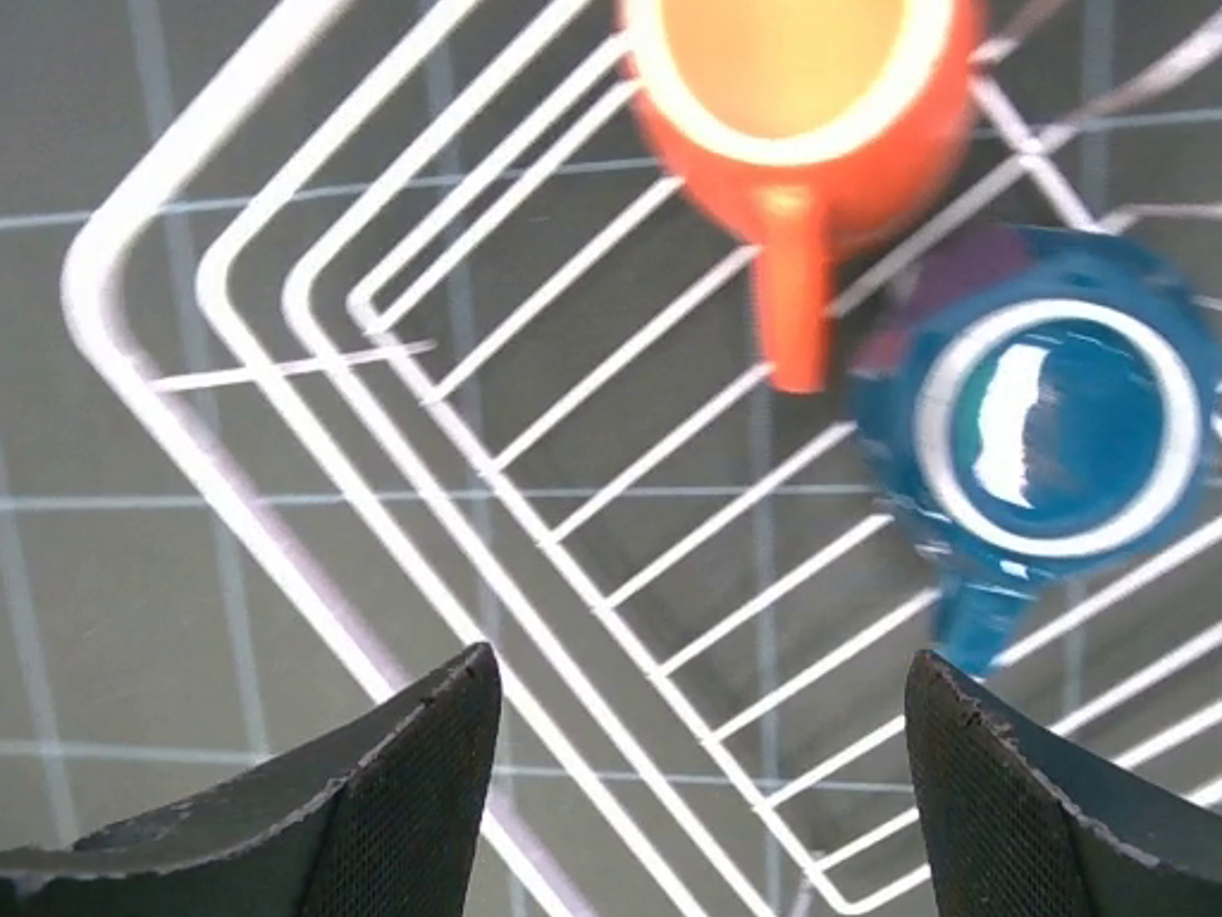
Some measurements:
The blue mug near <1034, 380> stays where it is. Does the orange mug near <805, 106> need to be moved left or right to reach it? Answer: right
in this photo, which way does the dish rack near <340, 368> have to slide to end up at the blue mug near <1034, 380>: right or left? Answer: right
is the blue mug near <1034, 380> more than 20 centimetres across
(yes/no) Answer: no
